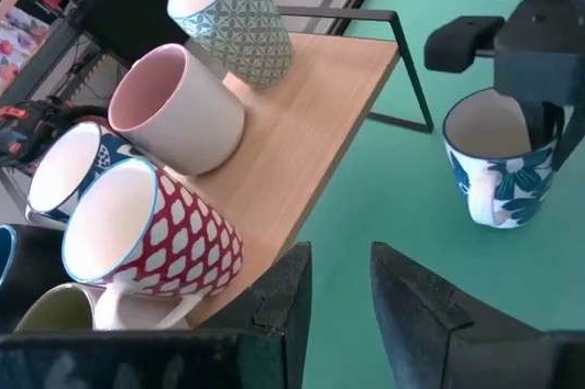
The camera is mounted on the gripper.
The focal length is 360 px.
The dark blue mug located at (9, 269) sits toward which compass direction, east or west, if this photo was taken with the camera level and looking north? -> west
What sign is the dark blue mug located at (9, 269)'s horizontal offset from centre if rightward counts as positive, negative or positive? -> negative
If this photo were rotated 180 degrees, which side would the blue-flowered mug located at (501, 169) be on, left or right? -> left
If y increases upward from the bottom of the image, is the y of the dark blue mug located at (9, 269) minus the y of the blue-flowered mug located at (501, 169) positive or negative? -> negative
